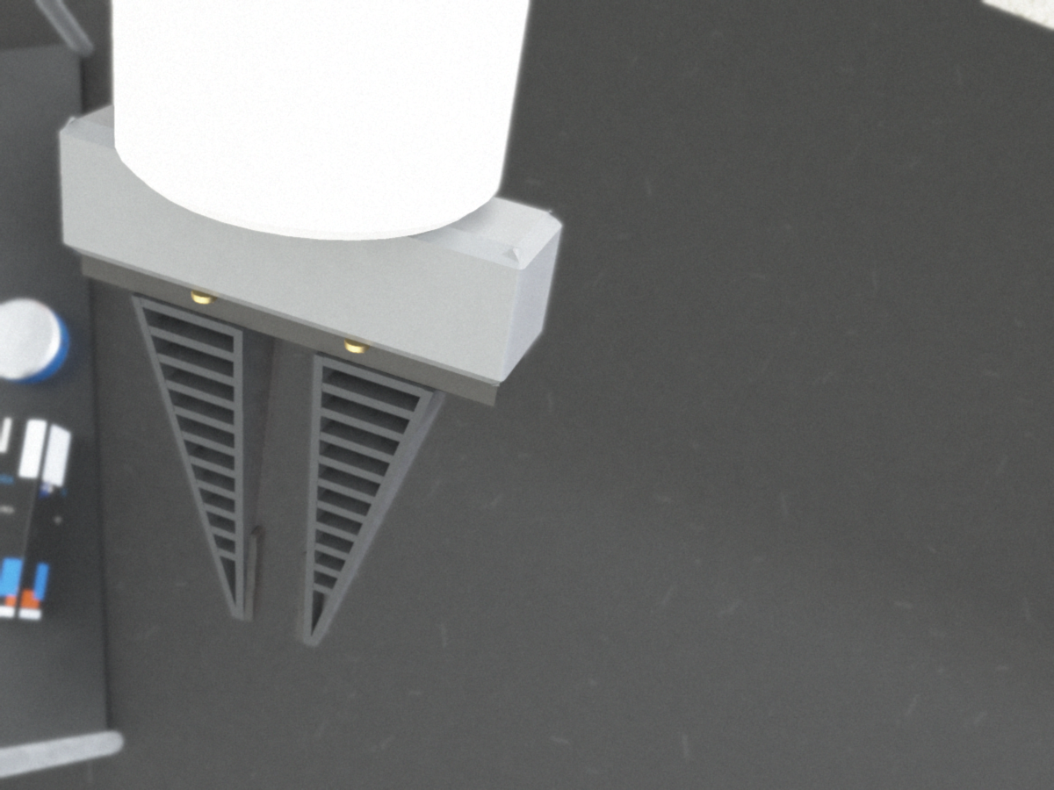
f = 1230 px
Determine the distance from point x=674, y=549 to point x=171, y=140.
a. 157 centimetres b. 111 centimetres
b

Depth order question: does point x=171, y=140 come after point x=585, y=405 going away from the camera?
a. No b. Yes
a

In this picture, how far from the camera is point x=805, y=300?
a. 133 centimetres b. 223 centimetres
a

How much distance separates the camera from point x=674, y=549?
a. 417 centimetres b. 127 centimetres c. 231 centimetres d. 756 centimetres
b

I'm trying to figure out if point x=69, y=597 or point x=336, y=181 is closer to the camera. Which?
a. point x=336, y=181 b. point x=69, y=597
a

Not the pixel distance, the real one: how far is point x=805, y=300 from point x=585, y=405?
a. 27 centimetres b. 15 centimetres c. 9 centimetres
a

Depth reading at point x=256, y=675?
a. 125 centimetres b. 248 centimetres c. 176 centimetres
a

